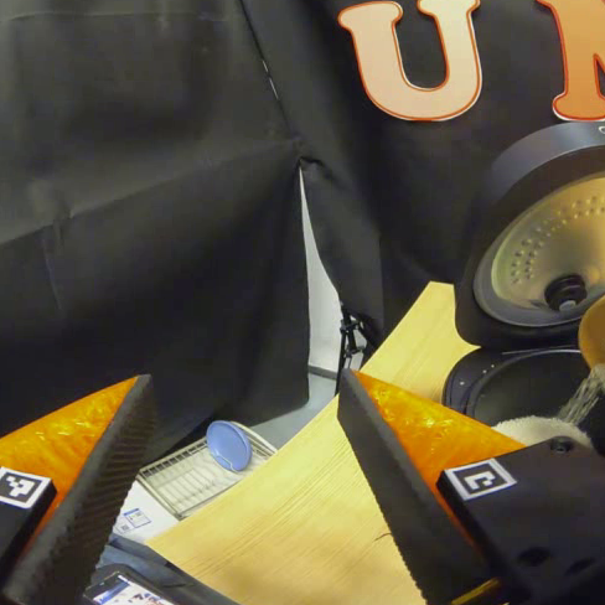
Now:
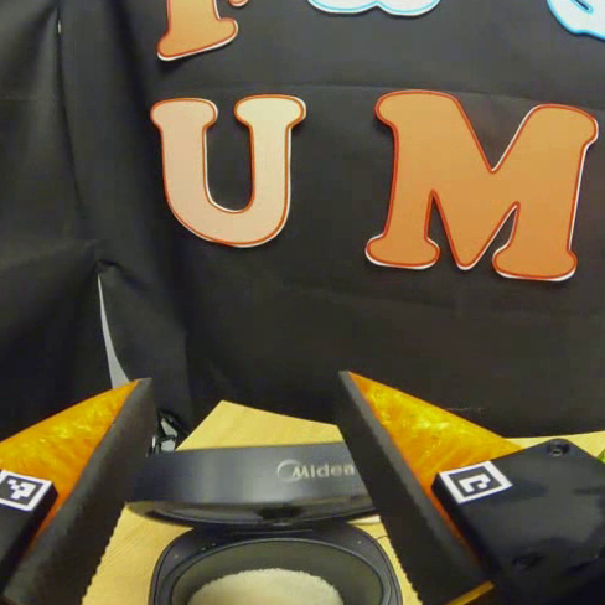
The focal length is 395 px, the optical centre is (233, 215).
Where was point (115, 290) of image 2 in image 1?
[316, 186]
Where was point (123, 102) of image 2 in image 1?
[303, 20]
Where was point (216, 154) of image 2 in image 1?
[406, 43]
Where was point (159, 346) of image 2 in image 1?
[356, 241]
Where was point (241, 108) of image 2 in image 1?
[423, 2]
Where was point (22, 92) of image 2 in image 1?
[214, 14]
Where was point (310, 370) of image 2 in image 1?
hidden
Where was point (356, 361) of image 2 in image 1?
hidden
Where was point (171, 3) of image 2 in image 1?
out of view
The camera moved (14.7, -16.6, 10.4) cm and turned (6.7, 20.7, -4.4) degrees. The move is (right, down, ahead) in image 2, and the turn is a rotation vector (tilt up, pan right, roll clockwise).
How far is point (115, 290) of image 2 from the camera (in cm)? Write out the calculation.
In image 1: (316, 186)
Lens distortion: too large to triangulate
Depth ≈ 99.2 cm
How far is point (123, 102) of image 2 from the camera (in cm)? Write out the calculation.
In image 1: (303, 20)
Lens distortion: too large to triangulate
Depth ≈ 86.4 cm
